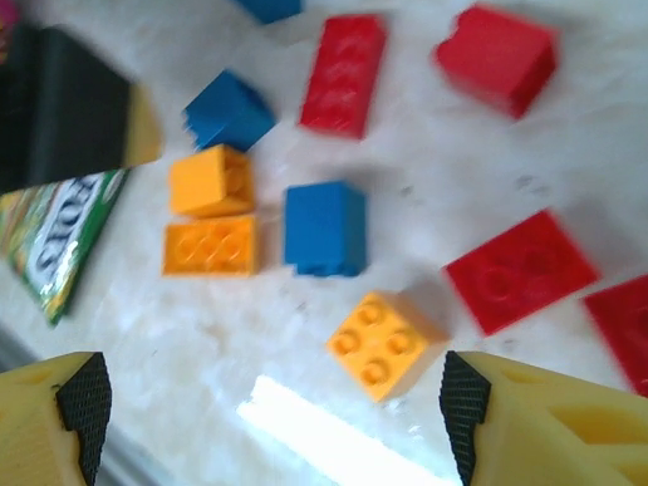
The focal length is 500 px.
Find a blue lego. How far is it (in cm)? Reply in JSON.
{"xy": [325, 212], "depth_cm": 23.1}
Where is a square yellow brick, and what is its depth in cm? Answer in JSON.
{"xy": [211, 181], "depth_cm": 27.3}
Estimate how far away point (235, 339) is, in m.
0.279
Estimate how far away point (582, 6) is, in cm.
22.0
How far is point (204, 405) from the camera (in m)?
0.281
